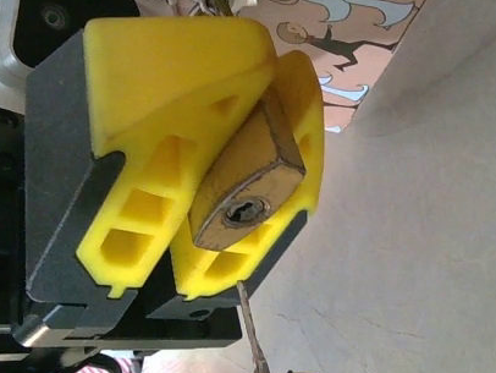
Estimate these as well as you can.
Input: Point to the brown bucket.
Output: No brown bucket visible
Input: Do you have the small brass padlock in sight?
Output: Yes
